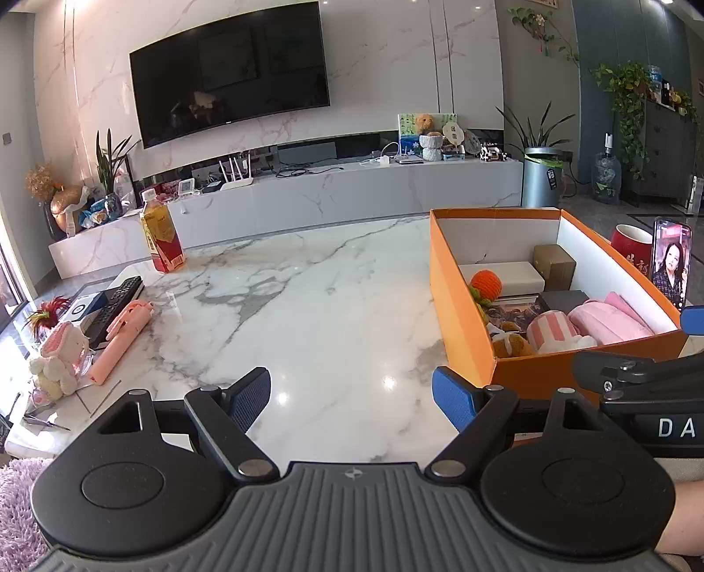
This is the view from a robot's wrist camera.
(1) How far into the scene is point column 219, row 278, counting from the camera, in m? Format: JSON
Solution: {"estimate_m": 0.530}
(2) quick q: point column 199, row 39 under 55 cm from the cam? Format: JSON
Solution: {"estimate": false}
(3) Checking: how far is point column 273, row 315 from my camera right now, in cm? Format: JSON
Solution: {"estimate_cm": 43.3}
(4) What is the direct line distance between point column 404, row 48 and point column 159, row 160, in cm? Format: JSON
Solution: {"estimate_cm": 171.6}
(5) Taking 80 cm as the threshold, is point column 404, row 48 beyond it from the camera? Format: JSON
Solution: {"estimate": true}
